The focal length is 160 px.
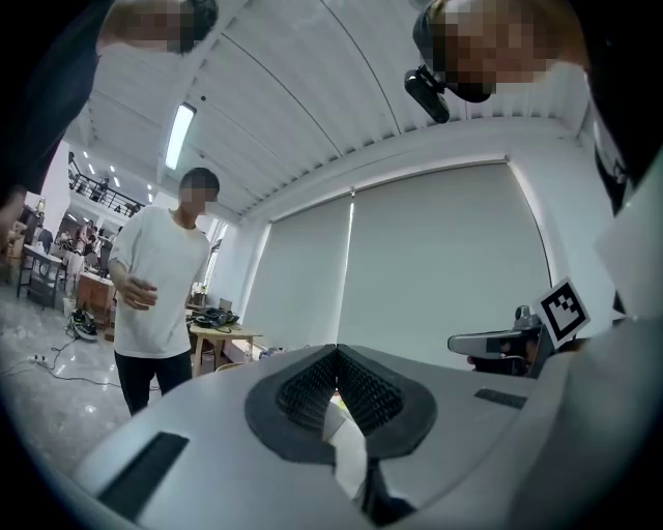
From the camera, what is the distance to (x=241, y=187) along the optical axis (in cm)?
226.4

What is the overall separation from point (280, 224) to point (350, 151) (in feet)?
5.073

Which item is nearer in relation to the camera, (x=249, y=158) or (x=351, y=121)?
(x=351, y=121)

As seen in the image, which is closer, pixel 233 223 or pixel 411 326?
pixel 411 326

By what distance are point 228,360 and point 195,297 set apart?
1.894 metres

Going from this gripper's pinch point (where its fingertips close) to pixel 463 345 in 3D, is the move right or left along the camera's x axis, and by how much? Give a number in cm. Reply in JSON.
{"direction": "right", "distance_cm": 16.3}

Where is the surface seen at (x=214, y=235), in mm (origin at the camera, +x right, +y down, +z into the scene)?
(-5081, -1318, 5744)

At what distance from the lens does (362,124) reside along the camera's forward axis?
1.230m

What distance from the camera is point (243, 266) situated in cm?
241.3

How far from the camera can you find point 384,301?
1204 millimetres

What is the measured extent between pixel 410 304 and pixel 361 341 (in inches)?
19.45

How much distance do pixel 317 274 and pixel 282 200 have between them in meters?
1.383

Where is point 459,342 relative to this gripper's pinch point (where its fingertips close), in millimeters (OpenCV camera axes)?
(160, 48, 55)

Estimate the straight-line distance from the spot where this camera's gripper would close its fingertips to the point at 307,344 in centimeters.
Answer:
161.1

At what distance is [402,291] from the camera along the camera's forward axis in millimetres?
1150

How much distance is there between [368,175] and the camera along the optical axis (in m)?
1.551

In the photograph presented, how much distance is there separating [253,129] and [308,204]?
115.7 centimetres

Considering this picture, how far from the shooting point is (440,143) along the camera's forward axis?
1093 mm

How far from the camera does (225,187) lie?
2.247m

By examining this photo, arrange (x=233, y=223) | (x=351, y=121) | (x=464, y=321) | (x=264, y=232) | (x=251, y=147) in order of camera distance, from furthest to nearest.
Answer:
(x=233, y=223), (x=264, y=232), (x=251, y=147), (x=351, y=121), (x=464, y=321)

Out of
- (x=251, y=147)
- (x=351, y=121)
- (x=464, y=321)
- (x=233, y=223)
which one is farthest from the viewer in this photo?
(x=233, y=223)

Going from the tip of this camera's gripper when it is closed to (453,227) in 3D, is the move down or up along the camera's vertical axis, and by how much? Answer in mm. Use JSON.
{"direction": "up", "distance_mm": 364}

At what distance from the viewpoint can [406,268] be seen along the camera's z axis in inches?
46.60

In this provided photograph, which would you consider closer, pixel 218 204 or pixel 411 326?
pixel 411 326

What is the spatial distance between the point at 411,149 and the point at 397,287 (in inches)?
53.55

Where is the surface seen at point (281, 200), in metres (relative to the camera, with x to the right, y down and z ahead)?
(-0.807, -1.019, 2.254)

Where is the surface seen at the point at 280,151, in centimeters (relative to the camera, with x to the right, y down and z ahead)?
(-64.8, -139.5, 160.7)
